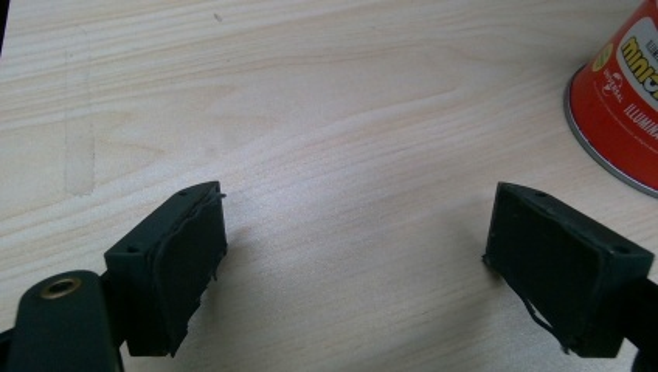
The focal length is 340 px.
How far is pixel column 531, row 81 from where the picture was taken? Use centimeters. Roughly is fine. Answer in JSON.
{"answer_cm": 14}

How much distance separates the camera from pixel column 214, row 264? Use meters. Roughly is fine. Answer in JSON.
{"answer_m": 0.08}

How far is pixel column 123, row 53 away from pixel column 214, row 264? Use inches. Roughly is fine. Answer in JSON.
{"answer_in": 5}

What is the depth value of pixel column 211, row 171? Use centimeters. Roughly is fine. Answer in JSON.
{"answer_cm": 12}

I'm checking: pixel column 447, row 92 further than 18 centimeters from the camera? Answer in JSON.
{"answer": false}

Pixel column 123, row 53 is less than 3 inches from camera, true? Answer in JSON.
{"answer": false}

